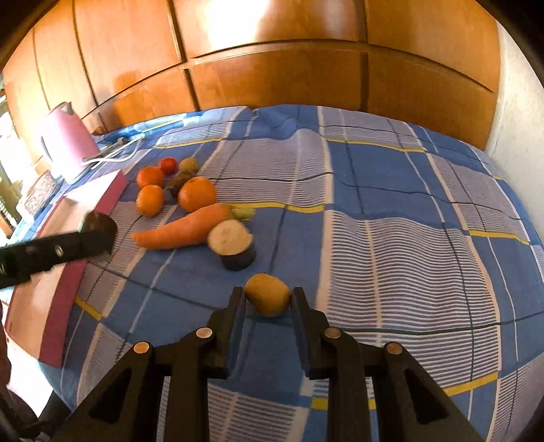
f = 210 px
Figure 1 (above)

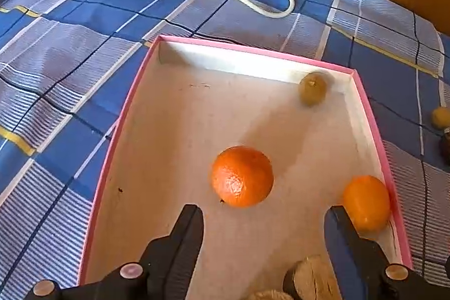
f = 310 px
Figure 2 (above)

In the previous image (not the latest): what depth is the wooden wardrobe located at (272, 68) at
about 0.330 m
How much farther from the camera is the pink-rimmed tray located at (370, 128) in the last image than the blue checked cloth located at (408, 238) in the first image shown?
0.084 m
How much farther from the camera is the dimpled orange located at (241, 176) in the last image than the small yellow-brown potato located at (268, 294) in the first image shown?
0.060 m
